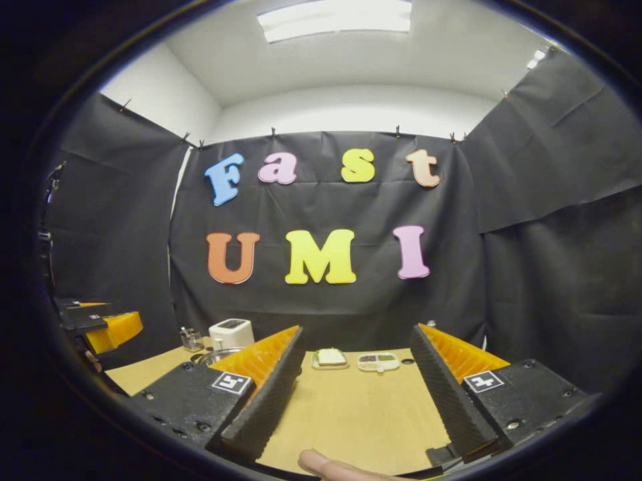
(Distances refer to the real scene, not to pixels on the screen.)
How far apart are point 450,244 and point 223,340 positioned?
120.2 cm

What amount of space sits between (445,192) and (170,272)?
1.691 metres

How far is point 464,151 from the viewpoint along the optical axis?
3.712ft

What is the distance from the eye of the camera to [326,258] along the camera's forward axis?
108.7 centimetres

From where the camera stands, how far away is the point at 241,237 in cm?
113.8

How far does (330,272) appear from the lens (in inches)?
41.83

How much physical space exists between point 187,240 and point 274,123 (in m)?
1.596

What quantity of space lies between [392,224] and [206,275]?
1069 mm

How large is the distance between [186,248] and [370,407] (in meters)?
1.227

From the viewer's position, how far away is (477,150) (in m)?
0.958

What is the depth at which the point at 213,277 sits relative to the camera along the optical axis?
1061mm

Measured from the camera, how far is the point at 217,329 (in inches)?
26.77

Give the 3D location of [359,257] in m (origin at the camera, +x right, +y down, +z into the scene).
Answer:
(0.195, 0.099, 1.073)

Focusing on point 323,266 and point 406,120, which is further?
point 406,120

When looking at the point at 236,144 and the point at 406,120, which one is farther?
the point at 406,120

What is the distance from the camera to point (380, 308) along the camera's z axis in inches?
38.34

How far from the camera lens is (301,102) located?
1.961 metres

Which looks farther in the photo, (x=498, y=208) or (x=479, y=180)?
(x=479, y=180)

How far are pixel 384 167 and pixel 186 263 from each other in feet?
4.392

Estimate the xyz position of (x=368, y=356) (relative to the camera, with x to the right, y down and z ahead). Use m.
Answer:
(0.176, 0.534, 0.736)

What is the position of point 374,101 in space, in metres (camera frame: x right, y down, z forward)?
(0.504, -1.752, 1.838)

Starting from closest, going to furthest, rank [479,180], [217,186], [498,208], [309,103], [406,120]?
[498,208] → [479,180] → [217,186] → [406,120] → [309,103]

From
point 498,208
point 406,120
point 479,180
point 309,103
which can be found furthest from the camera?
point 309,103
